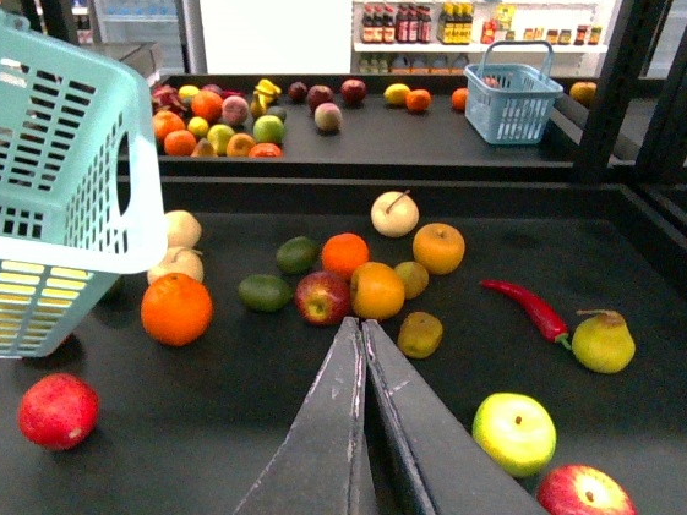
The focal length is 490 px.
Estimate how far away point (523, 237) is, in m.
0.919
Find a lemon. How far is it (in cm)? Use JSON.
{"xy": [396, 93], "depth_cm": 160.7}
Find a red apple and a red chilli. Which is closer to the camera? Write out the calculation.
Red apple: pixel (576, 489), depth ≈ 43.5 cm
Red chilli: pixel (534, 306), depth ≈ 71.8 cm
Depths: 43.5 < 71.8
Closer: red apple
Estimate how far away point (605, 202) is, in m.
0.972
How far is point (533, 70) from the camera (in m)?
1.472
